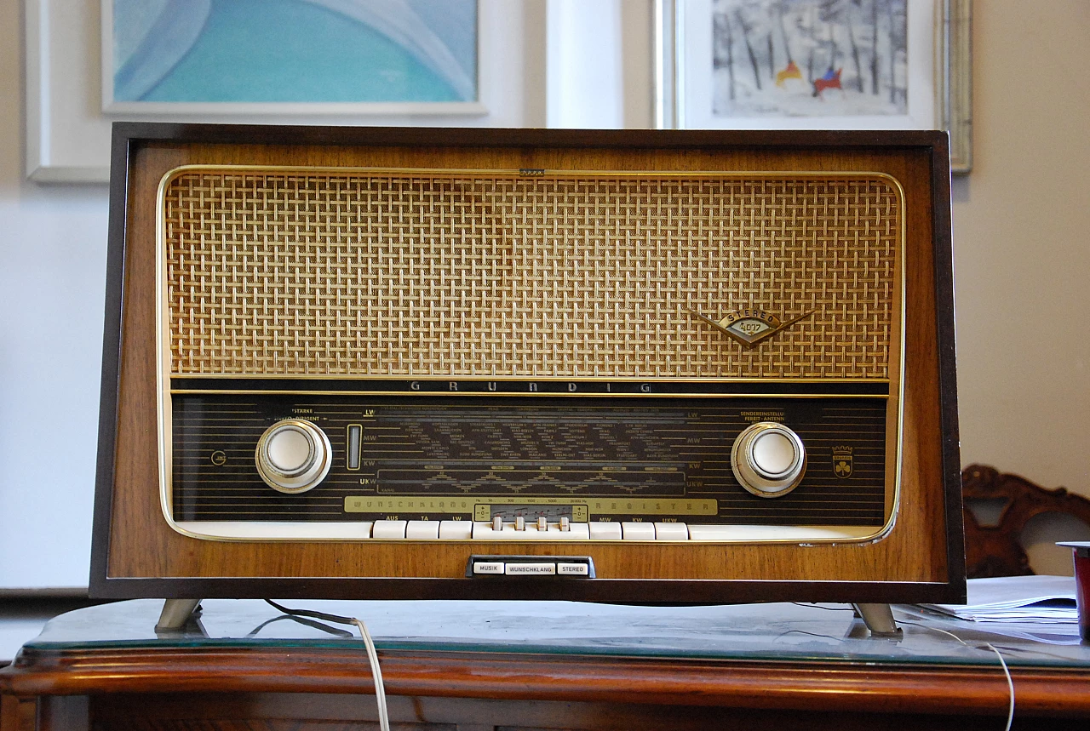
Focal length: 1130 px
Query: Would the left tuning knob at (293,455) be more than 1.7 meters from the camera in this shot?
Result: No
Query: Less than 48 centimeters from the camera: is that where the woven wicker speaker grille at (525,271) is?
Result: No
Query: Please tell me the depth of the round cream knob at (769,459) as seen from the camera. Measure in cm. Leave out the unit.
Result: 82.0
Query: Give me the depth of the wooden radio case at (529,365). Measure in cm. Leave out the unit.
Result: 83.5
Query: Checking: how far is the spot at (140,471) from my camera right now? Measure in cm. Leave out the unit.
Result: 81.2
